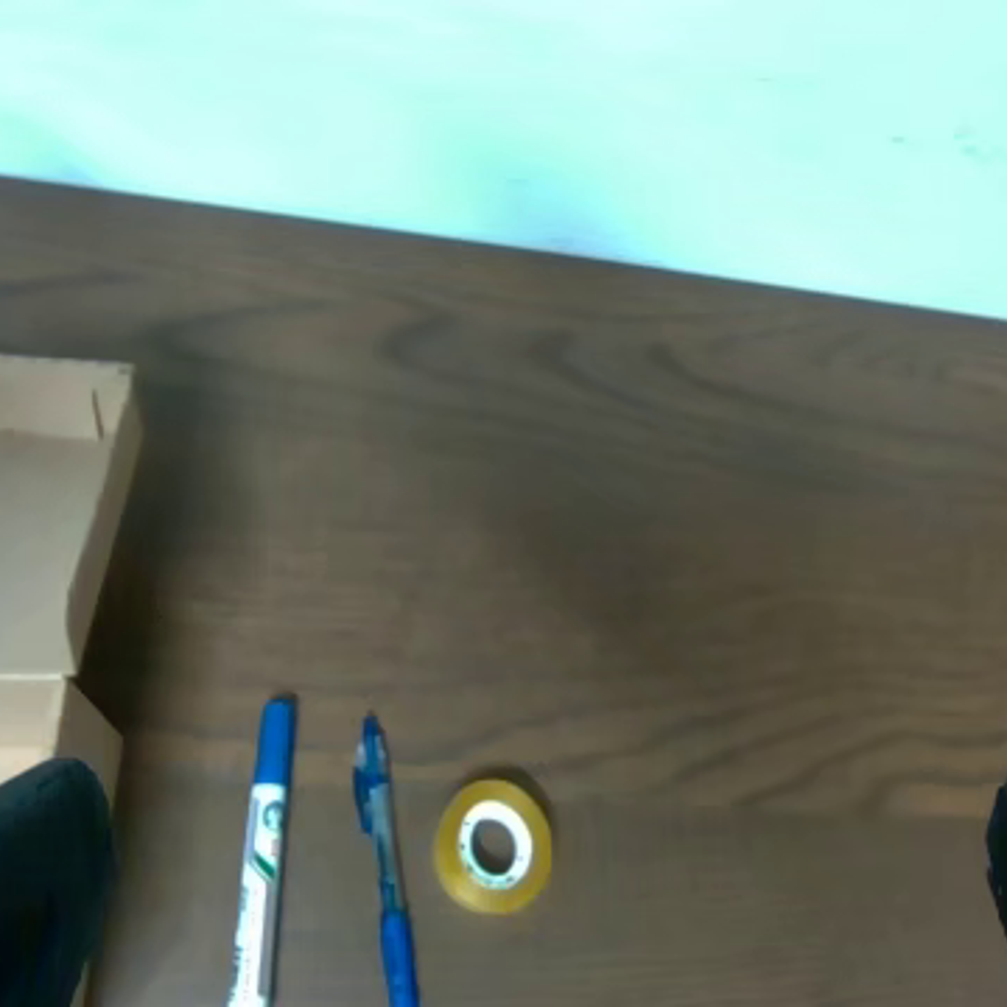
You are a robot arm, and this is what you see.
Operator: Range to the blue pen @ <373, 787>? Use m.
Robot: 0.429 m
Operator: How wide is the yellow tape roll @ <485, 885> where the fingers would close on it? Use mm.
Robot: 53 mm
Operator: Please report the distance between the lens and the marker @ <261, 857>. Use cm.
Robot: 39.6 cm
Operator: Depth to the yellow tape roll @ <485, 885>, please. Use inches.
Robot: 16.0 in
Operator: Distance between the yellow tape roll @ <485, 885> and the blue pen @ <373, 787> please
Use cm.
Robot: 7.0 cm
